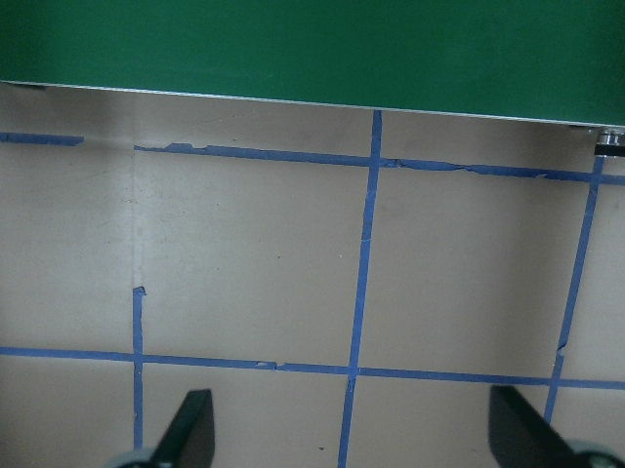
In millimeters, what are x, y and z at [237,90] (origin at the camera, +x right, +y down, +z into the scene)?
(-68, -124, 391)

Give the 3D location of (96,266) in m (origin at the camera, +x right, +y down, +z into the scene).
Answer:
(-0.239, 0.036, 0.490)

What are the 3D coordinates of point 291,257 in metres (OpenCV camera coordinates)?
(-0.027, 0.027, 0.492)

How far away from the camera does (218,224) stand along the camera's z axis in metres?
0.483

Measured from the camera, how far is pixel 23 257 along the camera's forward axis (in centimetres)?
48.7

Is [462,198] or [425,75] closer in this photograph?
[425,75]

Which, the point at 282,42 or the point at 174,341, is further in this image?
the point at 174,341

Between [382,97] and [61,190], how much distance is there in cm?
34.3

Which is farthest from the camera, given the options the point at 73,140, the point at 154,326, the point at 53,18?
the point at 154,326

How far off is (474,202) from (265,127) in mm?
235

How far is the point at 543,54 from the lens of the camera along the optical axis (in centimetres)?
38.8

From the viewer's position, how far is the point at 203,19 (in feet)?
1.251

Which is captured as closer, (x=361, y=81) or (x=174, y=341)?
(x=361, y=81)

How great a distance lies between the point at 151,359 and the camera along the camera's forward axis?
51.3 cm

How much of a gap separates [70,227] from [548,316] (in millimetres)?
534

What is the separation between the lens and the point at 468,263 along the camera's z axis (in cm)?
49.6

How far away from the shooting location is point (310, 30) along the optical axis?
38.3cm

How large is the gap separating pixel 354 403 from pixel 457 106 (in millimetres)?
346

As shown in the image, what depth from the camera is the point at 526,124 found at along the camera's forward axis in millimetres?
468

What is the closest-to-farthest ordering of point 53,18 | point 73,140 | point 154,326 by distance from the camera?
1. point 53,18
2. point 73,140
3. point 154,326

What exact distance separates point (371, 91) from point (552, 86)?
0.517 feet

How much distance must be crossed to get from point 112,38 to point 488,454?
60.1 centimetres

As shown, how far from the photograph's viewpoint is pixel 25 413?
52.4cm
